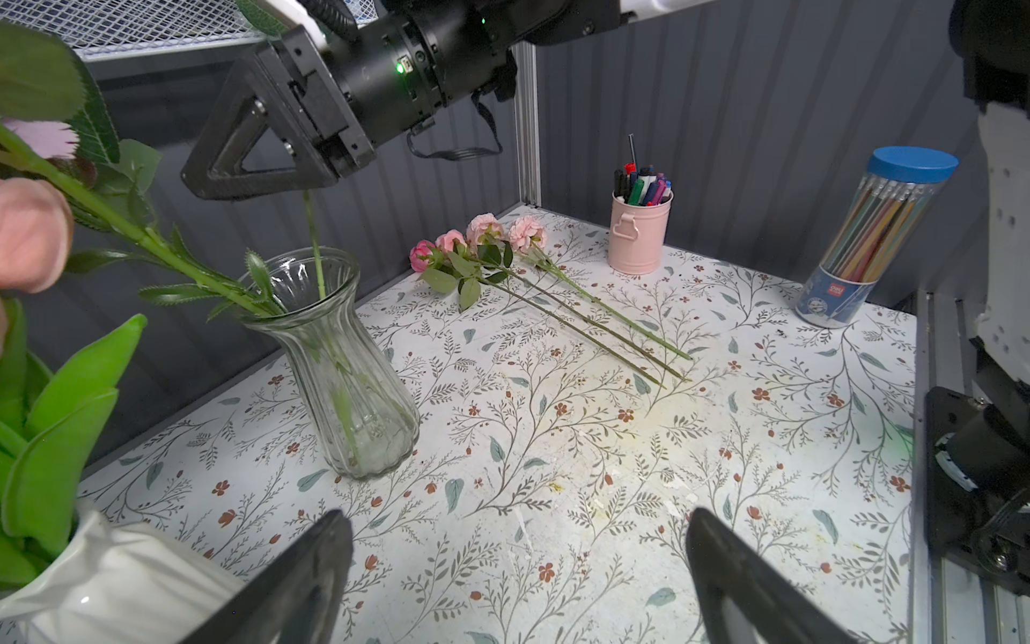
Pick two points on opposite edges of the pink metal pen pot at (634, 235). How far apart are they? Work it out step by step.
Physical span ≈ 10.8 cm
Opposite edges: (635, 274), (641, 206)
Apparent span = √((641 - 635)² + (274 - 206)²) = 68 px
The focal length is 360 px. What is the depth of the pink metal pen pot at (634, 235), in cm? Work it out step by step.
Distance = focal length × physical span / apparent span = 360 × 10.8 / 68 = 57.2 cm
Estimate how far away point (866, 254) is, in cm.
42.5
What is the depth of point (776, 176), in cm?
57.8
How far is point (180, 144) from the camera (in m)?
0.413
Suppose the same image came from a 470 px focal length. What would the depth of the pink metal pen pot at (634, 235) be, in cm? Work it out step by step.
Distance = focal length × physical span / apparent span = 470 × 10.8 / 68 = 74.6 cm
